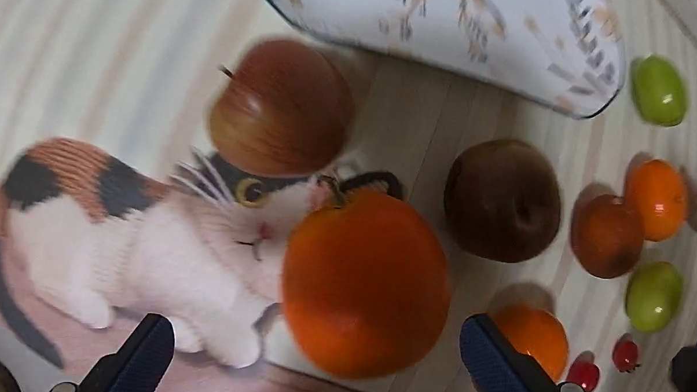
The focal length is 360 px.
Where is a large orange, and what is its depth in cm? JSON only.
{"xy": [365, 289], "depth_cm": 12.5}
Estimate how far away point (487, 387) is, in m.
0.089
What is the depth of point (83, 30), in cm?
17.9
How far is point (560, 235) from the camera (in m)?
0.194
